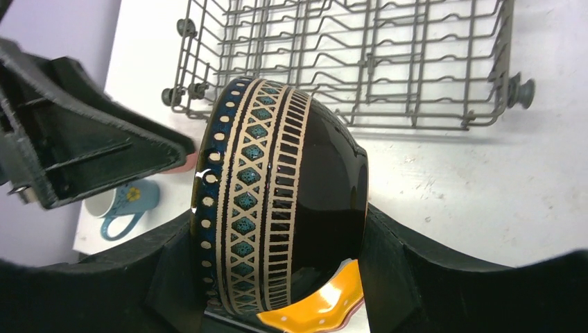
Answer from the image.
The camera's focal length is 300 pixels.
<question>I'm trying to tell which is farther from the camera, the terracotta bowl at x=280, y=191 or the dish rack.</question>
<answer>The dish rack.</answer>
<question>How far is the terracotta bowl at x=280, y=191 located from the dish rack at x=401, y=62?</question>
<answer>39.2 cm.</answer>
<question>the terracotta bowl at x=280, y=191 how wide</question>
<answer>6.5 cm.</answer>
